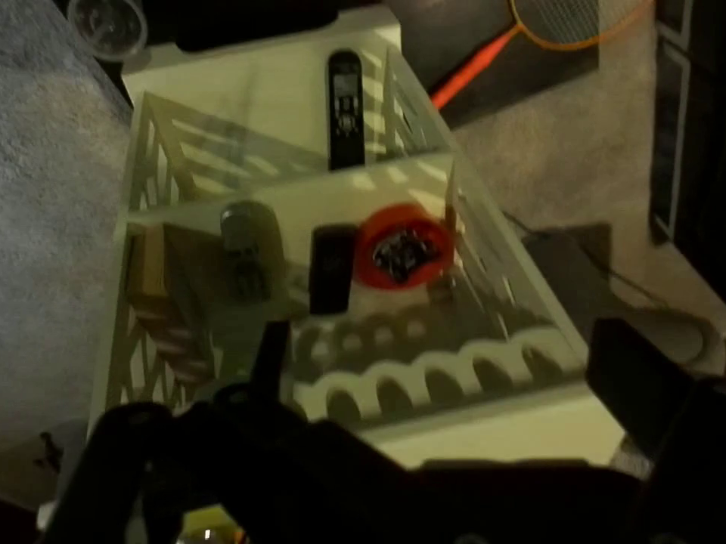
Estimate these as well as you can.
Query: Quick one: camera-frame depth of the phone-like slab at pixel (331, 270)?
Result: Approximately 683 mm.
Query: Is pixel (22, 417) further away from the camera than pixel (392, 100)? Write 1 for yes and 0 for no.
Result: 1
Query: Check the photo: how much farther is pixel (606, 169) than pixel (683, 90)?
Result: Pixel (606, 169) sits 254 mm further back.
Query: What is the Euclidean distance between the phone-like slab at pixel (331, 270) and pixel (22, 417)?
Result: Straight line: 1953 mm.
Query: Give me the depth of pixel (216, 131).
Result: 884 mm, roughly.
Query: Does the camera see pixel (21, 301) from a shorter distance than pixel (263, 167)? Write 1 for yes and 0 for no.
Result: 0
